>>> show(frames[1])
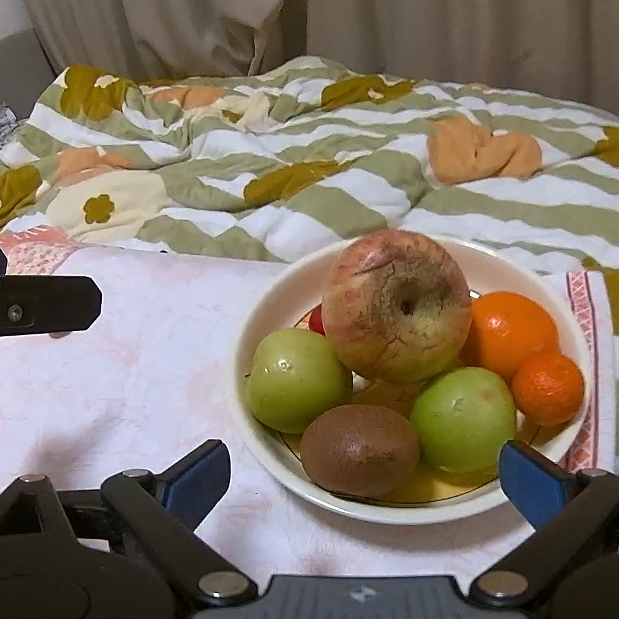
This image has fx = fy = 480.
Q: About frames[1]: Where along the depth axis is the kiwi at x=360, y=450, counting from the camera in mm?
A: 190 mm
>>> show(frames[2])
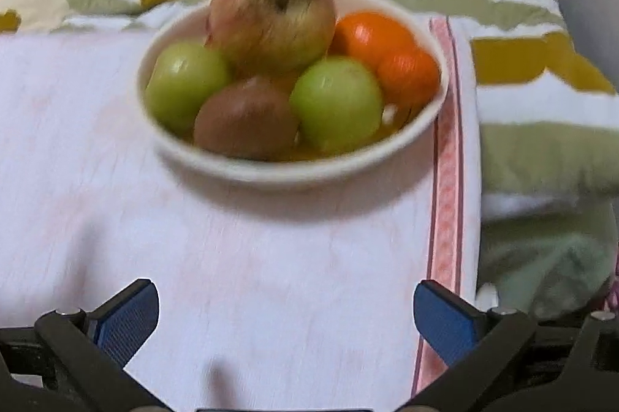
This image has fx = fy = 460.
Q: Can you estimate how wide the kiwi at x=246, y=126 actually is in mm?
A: 51 mm
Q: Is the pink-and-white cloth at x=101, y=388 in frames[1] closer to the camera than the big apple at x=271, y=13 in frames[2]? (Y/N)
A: N
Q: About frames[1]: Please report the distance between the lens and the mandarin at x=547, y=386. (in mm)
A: 209 mm
